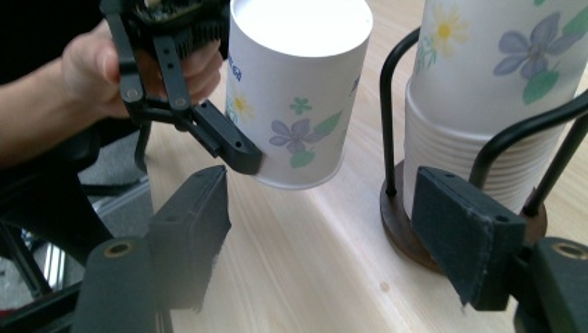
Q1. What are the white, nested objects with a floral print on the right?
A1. A stack of paper cups

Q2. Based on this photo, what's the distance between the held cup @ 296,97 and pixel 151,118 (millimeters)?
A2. approx. 78 millimeters

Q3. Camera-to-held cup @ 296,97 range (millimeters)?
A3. approx. 115 millimeters

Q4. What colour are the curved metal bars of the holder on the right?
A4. Black

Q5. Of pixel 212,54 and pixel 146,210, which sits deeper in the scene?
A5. pixel 146,210

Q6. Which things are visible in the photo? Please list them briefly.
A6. Paper cups, cup holder, grippers, hand, table

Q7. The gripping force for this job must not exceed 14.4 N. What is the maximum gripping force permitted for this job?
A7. 14.4 N

